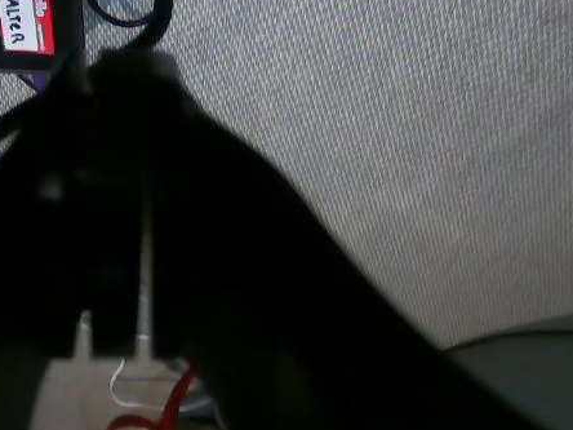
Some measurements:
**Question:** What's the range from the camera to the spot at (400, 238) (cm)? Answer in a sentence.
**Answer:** The camera sees the spot at (400, 238) at a depth of 103.0 cm.

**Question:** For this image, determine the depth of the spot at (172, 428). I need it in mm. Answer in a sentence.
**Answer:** From the lens, the spot at (172, 428) is about 1287 mm away.

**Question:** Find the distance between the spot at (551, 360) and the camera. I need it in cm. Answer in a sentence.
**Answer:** Looking through the camera, the spot at (551, 360) is about 125.3 cm away.

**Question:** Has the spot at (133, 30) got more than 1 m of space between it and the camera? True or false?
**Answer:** False

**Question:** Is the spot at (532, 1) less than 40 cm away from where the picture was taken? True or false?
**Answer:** False

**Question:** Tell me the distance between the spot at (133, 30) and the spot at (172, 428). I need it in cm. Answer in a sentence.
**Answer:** A string stretched from the spot at (133, 30) to the spot at (172, 428) would measure 81.6 cm.

